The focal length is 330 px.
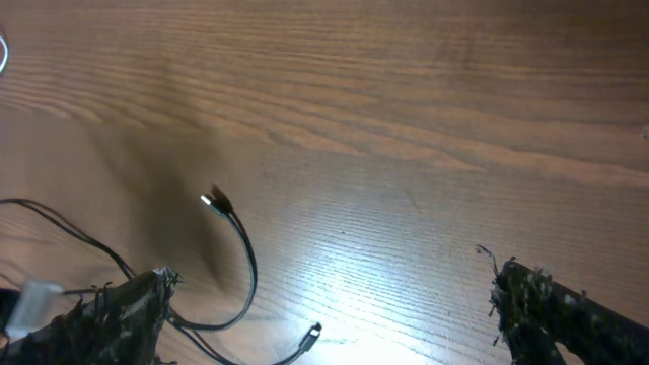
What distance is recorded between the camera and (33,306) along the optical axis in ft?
0.86

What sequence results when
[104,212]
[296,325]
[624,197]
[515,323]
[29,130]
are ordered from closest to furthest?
[515,323] < [624,197] < [296,325] < [104,212] < [29,130]

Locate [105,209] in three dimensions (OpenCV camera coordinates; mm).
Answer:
(-280, 37, 424)

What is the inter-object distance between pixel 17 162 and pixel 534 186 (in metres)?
0.66

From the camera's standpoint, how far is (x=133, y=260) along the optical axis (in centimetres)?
41.2

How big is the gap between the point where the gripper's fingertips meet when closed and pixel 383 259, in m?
0.22

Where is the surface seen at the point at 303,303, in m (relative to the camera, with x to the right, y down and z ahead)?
(-0.018, 0.125, 0.336)

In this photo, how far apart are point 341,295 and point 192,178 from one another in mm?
209

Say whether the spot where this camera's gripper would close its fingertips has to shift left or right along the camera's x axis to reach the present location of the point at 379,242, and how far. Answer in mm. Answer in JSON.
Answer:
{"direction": "right", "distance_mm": 54}

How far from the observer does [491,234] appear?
27.5cm

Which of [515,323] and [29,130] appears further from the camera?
[29,130]

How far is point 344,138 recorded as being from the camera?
0.31m

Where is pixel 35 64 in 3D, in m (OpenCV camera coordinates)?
(-0.401, -0.164, 0.458)

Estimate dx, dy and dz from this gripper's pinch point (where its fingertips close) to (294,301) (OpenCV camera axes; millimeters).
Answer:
(-28, 90, 244)

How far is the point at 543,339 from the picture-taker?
72 millimetres

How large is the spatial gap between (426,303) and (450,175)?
117 mm

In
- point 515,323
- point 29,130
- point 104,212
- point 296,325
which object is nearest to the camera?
point 515,323

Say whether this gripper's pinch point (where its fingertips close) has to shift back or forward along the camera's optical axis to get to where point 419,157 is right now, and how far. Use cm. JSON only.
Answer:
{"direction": "forward", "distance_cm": 19.7}

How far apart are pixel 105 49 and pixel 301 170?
1.012 feet

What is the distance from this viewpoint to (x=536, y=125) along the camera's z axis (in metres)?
0.26

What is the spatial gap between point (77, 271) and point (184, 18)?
0.36 metres

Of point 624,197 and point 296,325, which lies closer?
point 624,197

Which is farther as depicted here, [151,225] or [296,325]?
[151,225]

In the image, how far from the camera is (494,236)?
27.4 centimetres

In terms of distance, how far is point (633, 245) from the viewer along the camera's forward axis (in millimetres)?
243

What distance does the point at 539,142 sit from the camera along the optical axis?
10.25 inches

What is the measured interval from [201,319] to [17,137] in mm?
391
